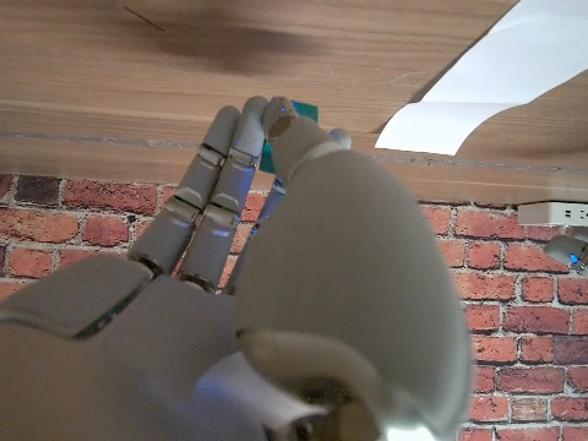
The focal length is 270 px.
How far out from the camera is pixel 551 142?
317mm

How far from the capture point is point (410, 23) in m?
0.150

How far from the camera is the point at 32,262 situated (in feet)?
1.618

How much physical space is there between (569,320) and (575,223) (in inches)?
10.09

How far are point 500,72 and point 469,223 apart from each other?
1.942 feet

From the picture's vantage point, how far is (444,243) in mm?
686

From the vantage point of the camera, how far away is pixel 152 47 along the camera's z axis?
0.518 feet

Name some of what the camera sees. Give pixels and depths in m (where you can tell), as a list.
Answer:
- blue block [308, 110]
- receipt paper [512, 74]: 0.194 m

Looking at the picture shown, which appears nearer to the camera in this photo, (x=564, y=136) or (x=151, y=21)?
(x=151, y=21)

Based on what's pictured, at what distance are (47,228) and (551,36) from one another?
734mm

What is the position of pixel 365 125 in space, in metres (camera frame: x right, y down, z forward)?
(0.066, -0.083, 0.271)

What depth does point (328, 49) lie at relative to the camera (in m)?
0.167

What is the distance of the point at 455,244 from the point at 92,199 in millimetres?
820

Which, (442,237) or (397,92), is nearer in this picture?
(397,92)

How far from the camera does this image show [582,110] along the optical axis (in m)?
0.250

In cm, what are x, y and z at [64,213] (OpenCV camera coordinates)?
(-47.8, -1.3, 51.1)

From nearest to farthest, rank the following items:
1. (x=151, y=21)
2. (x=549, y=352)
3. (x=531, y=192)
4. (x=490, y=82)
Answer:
(x=151, y=21)
(x=490, y=82)
(x=531, y=192)
(x=549, y=352)

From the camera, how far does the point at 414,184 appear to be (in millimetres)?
520
